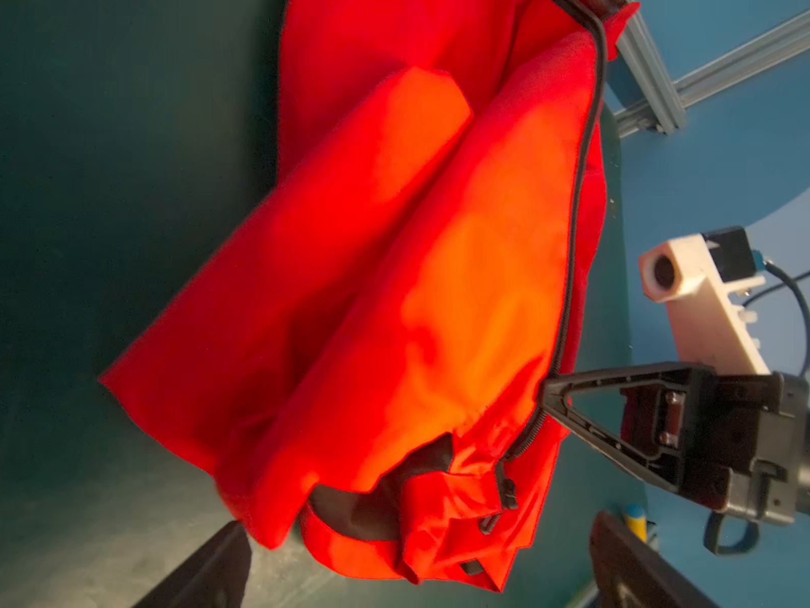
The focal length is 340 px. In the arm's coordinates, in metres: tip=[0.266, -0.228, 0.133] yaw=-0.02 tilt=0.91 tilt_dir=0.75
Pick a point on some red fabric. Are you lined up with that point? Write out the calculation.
Red fabric: at (358, 332)
Going straight down, the gripper lands at: (258, 459)
Gap right in the image ≈ 0.005 m
Gap up in the image ≈ 0.055 m
Image right, in the arm's axes = (cos(yaw), sin(yaw)) = (cos(-0.02), sin(-0.02)) = (1.000, -0.020)
Image up, in the arm's axes = (-sin(yaw), cos(yaw)) = (0.020, 1.000)
Move = gap right × image right + gap up × image up = 0.005 × (1.000, -0.020) + 0.055 × (0.020, 1.000) = (0.006, 0.055) m
Goal = tip + move = (0.266, -0.228) + (0.006, 0.055) = (0.272, -0.173) m
Distance to move = √(0.006² + 0.055²) = 0.055 m
Lined up (within 0.02 m)? 0.055 ≥ 0.02, so no
